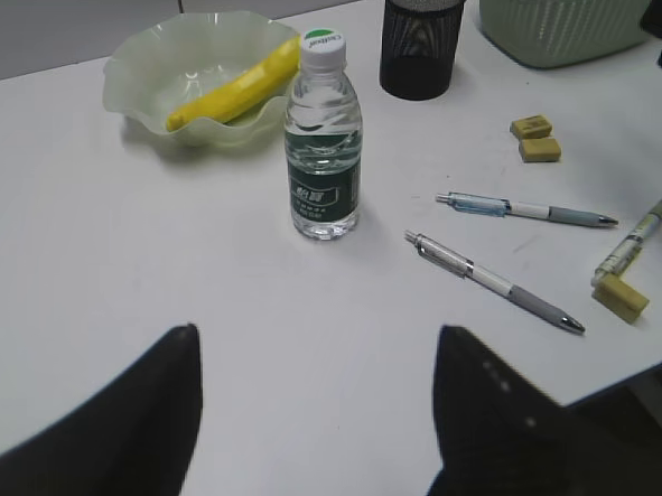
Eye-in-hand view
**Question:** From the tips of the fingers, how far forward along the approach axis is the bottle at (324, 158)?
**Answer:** The bottle at (324, 158) is 11.0 in ahead.

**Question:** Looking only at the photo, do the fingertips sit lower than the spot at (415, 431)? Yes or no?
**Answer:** No.

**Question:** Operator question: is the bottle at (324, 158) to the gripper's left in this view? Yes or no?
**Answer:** no

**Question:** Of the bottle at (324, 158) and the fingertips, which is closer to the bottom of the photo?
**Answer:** The fingertips are closer to the bottom edge than the bottle at (324, 158).

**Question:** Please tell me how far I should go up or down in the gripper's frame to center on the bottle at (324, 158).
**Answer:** The gripper should go 1.1 in down.

